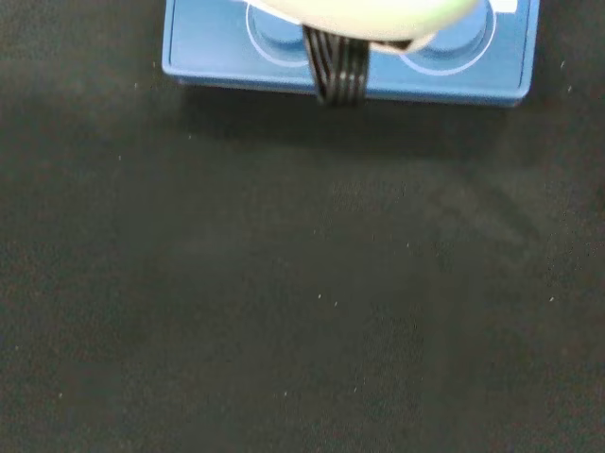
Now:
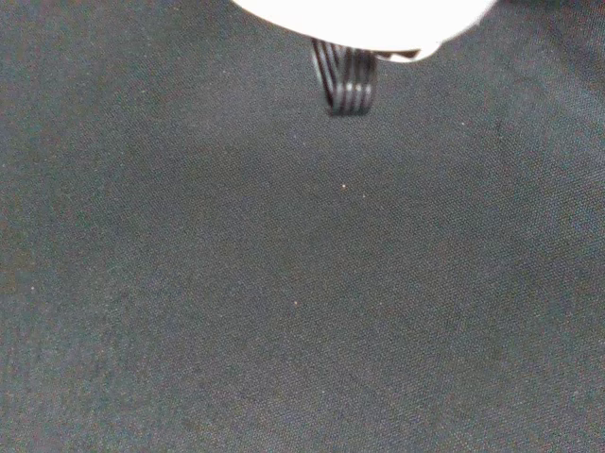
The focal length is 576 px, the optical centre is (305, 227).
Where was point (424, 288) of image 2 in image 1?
[389, 377]
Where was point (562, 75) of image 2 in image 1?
[478, 206]
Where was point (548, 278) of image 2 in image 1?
[484, 364]
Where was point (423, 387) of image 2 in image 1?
out of view
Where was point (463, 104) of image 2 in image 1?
[407, 230]
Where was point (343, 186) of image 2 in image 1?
[318, 297]
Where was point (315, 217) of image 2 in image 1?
[297, 323]
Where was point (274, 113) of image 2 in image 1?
[261, 242]
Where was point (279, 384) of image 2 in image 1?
out of view
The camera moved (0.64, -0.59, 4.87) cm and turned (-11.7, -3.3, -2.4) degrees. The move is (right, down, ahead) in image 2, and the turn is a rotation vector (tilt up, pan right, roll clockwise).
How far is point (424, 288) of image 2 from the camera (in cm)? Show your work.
Same point in image 1: (389, 377)
Lens distortion: small
Without the rotation = (389, 377) rotated by (11.7, 3.3, 2.4) degrees = (416, 261)
Shift in y = 261 − 288 = -27 px
Pixels from centre = 261 − 227 = 34 px
Depth = (focal length × move down − pixels from centre × move ahead) ÷ shift = (576 × (-0.59) − 34 × 4.87) ÷ (-27) = (-339.84 − 165.58) ÷ (-27) = -505.42 ÷ (-27) = 18.7 cm
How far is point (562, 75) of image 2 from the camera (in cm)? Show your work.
Same point in image 1: (478, 206)
Lens distortion: small
Without the rotation = (478, 206) rotated by (11.7, 3.3, 2.4) degrees = (524, 92)
Shift in x = 524 − 562 = -38 px
Pixels from centre = 524 − 305 = 219 px
Depth = (focal length × move right − pixels from centre × move ahead) ÷ shift = (576 × 0.64 − 219 × 4.87) ÷ (-38) = (368.64 − 1066.53) ÷ (-38) = -697.89 ÷ (-38) = 18.4 cm
